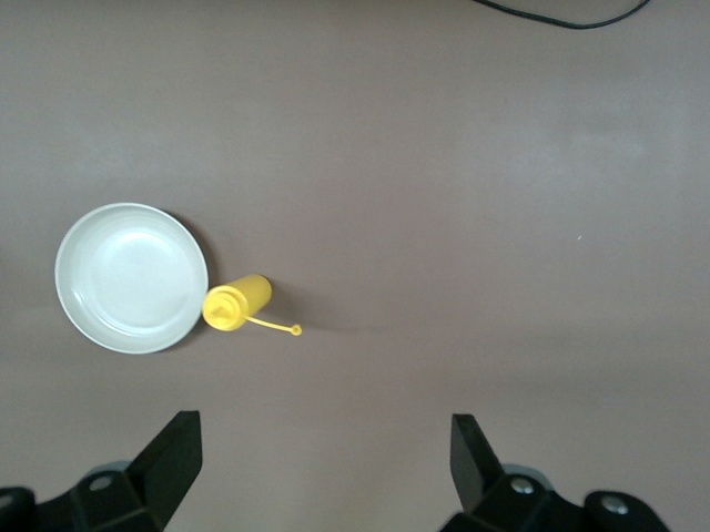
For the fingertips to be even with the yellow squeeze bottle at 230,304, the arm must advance 27.2 centimeters.
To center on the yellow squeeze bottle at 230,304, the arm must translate left.
